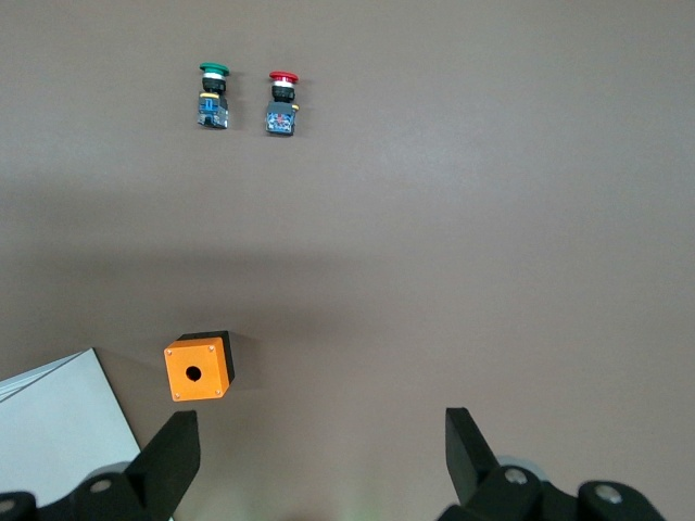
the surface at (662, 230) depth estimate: 60 cm
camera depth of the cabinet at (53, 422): 52 cm
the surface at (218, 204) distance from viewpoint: 60 cm
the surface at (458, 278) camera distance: 62 cm
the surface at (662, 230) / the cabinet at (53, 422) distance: 86 cm
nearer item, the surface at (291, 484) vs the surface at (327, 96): The surface at (327, 96)
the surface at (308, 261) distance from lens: 61 cm
